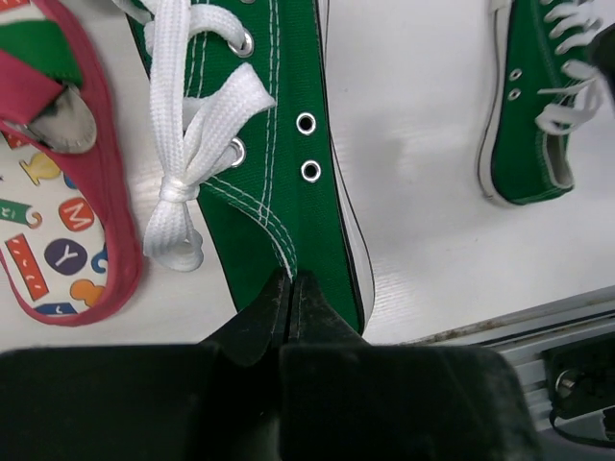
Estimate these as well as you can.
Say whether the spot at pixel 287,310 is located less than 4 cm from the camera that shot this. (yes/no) no
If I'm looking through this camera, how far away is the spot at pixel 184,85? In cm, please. 12
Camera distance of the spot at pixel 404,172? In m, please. 0.34
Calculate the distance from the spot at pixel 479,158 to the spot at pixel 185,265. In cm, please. 31
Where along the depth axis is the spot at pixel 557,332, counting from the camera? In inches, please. 15
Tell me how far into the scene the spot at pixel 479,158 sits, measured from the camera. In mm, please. 352
